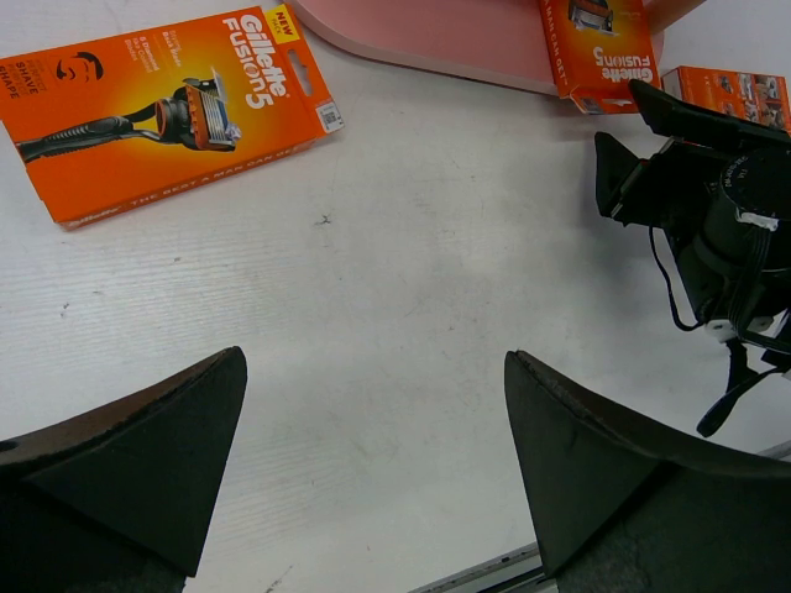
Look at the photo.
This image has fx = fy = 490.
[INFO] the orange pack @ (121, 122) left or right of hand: Left
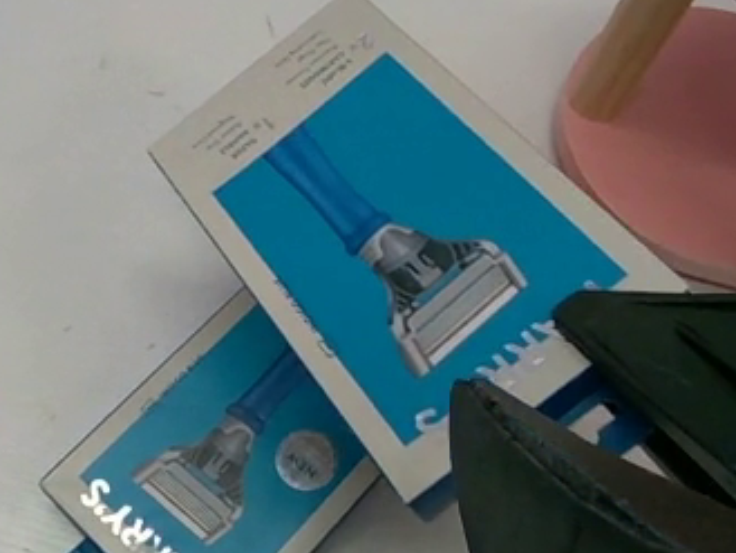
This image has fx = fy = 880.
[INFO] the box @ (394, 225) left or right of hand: Right
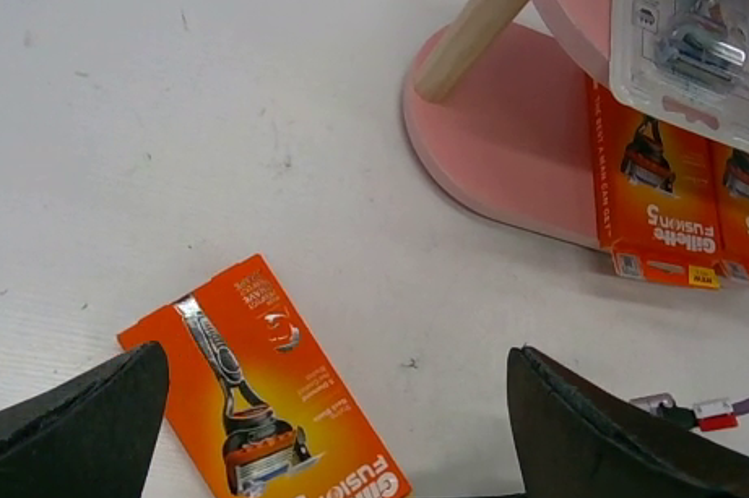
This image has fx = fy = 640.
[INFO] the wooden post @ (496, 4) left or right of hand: Right
